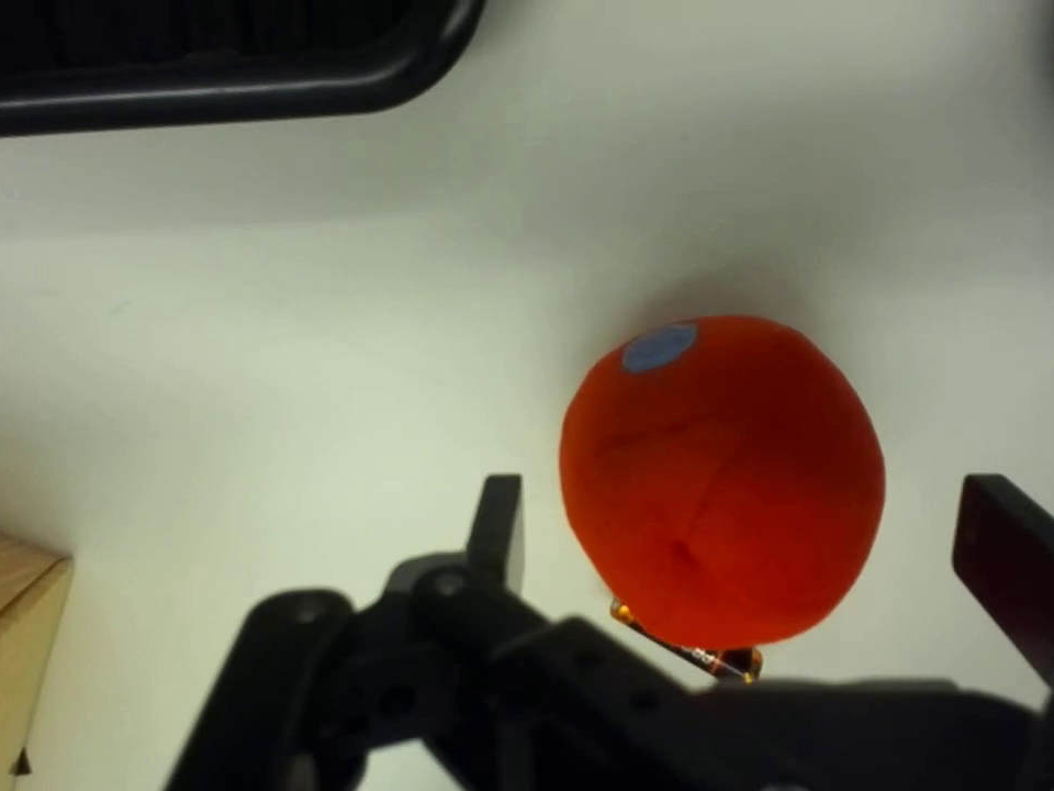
The battery @ column 740, row 665 has a depth from the camera of 25.2 cm.
The red round toy @ column 719, row 485 has a depth from the camera of 16.7 cm.
The estimated width of the red round toy @ column 719, row 485 is 7.4 cm.
